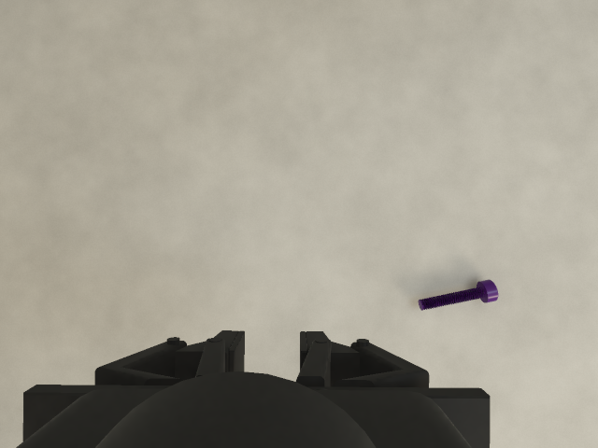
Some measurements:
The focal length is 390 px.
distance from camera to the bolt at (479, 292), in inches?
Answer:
10.5
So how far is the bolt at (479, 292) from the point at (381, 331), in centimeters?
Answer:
7.3
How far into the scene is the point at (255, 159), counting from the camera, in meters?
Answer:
0.282
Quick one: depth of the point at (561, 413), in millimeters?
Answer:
273
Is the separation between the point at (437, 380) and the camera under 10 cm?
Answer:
No
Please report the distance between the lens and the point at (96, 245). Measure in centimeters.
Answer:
27.9
